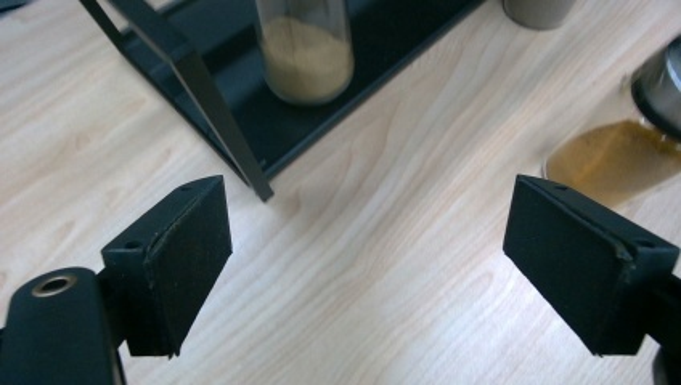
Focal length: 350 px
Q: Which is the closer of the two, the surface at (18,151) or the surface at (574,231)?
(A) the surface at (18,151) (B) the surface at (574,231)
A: (B) the surface at (574,231)
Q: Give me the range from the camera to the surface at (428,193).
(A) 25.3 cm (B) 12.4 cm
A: (A) 25.3 cm
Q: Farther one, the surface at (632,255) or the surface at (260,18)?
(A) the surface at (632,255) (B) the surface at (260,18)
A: (B) the surface at (260,18)
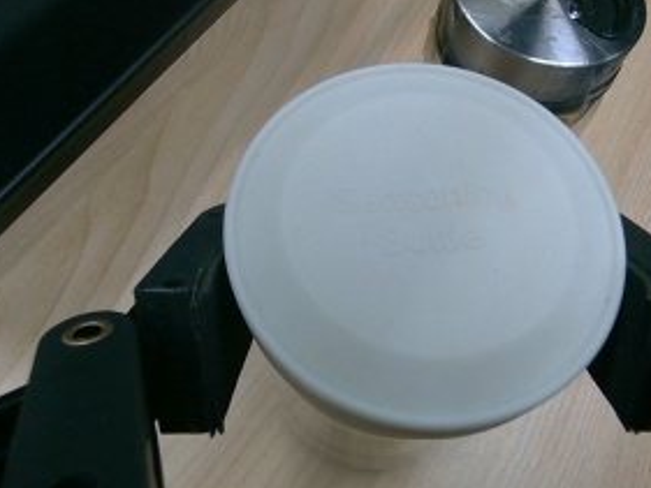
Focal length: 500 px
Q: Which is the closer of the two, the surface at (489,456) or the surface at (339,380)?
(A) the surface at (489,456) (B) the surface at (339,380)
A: (B) the surface at (339,380)
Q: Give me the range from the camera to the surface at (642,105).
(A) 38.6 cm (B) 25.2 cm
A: (B) 25.2 cm
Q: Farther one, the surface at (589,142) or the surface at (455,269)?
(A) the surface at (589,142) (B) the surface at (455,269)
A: (A) the surface at (589,142)
